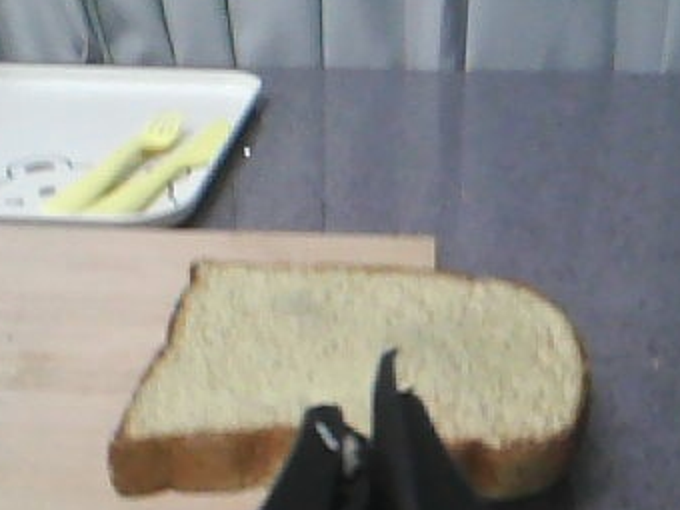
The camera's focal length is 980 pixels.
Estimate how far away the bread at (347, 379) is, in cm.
30.9
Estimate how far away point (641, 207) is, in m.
0.524
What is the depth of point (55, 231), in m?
0.456
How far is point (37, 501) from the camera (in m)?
0.285
